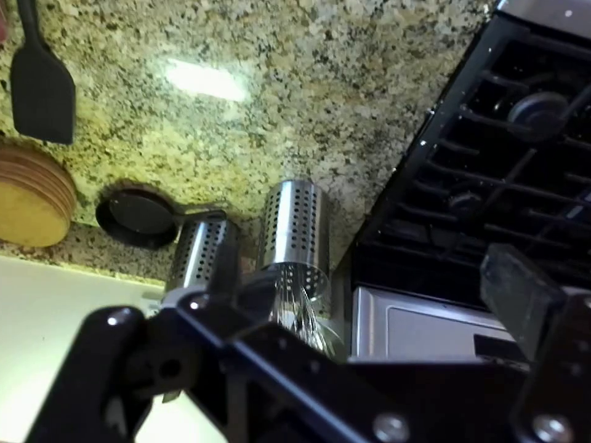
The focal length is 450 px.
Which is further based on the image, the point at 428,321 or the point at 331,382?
the point at 428,321

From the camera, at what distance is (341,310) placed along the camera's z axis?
0.89 metres

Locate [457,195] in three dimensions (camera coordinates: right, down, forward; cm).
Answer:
(28.1, -4.5, 79.8)

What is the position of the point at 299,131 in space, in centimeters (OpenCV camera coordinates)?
(0.6, -14.4, 72.8)

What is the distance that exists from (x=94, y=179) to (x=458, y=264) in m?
0.74

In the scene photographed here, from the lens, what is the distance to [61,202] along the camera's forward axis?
0.80m

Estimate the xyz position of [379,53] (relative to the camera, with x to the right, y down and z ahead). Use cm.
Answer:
(11.5, -23.0, 62.3)

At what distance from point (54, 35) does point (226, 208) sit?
1.311ft

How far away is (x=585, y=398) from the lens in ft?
0.25

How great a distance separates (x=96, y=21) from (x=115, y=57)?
5.3cm

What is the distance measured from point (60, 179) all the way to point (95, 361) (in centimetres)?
81.7

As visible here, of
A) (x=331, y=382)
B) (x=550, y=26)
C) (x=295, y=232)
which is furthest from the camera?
(x=295, y=232)

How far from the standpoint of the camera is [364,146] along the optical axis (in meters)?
0.74

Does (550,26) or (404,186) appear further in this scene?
(404,186)

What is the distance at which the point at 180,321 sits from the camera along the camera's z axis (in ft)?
0.36

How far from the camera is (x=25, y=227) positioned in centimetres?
82.0

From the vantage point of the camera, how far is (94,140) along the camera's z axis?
76.1cm

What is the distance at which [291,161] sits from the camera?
2.546 feet

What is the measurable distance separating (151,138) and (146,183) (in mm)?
113

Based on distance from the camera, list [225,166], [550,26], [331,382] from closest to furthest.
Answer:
[331,382], [550,26], [225,166]

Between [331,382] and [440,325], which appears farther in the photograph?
[440,325]

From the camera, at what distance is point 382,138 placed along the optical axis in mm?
731

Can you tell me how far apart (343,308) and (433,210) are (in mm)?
252
